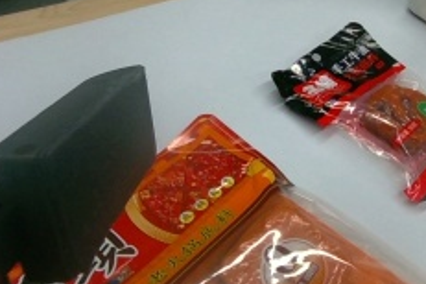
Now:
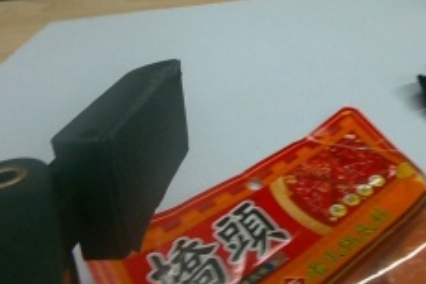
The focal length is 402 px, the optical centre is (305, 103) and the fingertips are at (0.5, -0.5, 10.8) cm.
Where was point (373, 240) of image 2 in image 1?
[214, 240]
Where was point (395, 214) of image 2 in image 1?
[238, 212]
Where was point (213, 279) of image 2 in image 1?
out of view
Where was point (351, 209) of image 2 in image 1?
[199, 213]
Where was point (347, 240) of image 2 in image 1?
[191, 244]
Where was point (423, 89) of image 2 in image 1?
[277, 85]
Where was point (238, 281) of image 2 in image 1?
out of view
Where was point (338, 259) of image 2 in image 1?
[178, 264]
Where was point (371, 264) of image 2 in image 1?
[208, 263]
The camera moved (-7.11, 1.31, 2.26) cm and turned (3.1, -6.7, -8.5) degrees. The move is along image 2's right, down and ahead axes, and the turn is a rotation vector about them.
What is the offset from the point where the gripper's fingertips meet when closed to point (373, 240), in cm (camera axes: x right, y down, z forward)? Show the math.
In image 1: (214, 240)
Lens distortion: small
Without the rotation = (214, 240) rotated by (-3.1, 6.7, 8.5) degrees = (240, 250)
Parallax in x = 240 - 373 = -133 px
Pixels from centre = 240 - 305 = -65 px
Depth = (focal length * move right - pixels from centre * move ahead) / parallax = (402 * (-7.11) - (-65) * 2.26) / (-133) = (-2858.22 - (-146.9)) / (-133) = -2711.32 / (-133) = 20.4 cm
Right of the camera = (x - centre x) * depth / focal length = (373 - 305) * 20.4 / 402 = 3.5 cm
Down from the camera = (y - centre y) * depth / focal length = (240 - 103) * 20.4 / 402 = 7.0 cm
From the fingertips = (right, down, depth) - fingertips = (3.5, 7.0, 20.4) - (0.5, -0.5, 10.8) = (3.0, 7.5, 9.6) cm
If I closed now, would that point be between the fingertips? no
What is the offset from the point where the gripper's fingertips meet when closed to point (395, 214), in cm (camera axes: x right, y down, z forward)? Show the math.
In image 1: (238, 212)
Lens distortion: small
Without the rotation = (238, 212) rotated by (-3.1, 6.7, 8.5) degrees = (268, 226)
Parallax in x = 268 - 395 = -127 px
Pixels from centre = 268 - 305 = -37 px
Depth = (focal length * move right - pixels from centre * move ahead) / parallax = (402 * (-7.11) - (-37) * 2.26) / (-127) = (-2858.22 - (-83.62)) / (-127) = -2774.6 / (-127) = 21.8 cm
Right of the camera = (x - centre x) * depth / focal length = (395 - 305) * 21.8 / 402 = 4.9 cm
Down from the camera = (y - centre y) * depth / focal length = (214 - 103) * 21.8 / 402 = 6.0 cm
From the fingertips = (right, down, depth) - fingertips = (4.9, 6.0, 21.8) - (0.5, -0.5, 10.8) = (4.4, 6.5, 11.0) cm
If I closed now, would that point be between the fingertips? no
